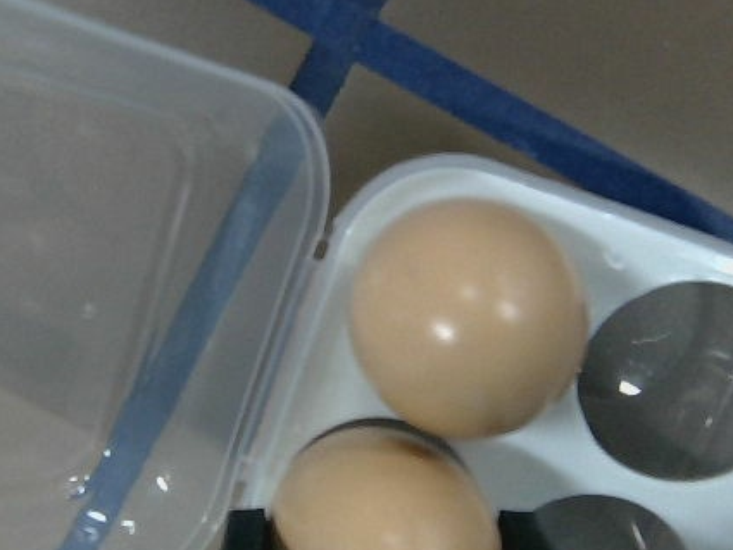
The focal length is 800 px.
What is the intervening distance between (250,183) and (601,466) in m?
0.095

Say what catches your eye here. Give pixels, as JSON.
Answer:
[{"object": "clear four-cup tray", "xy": [714, 387]}]

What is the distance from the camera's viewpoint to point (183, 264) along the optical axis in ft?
0.602

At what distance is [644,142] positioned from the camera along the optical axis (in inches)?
7.05

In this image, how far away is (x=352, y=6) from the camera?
0.174 meters

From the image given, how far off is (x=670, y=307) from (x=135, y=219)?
11.8cm

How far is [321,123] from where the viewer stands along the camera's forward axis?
0.585 feet

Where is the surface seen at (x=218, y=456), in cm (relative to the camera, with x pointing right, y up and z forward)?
(-3.6, -4.4, 19.1)

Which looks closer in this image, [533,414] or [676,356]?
[533,414]

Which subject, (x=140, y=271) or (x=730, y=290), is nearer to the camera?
(x=730, y=290)

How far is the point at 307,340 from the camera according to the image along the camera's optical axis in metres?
0.156

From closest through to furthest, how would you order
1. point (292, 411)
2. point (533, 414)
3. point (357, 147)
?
point (533, 414)
point (292, 411)
point (357, 147)

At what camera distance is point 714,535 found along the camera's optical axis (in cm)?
16.3

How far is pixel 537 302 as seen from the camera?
131 mm

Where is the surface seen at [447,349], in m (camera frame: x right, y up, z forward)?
(0.013, -0.012, 0.130)

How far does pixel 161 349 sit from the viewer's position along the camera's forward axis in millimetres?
187

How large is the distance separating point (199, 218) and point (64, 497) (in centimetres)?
8.0

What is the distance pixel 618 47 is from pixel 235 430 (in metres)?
0.121
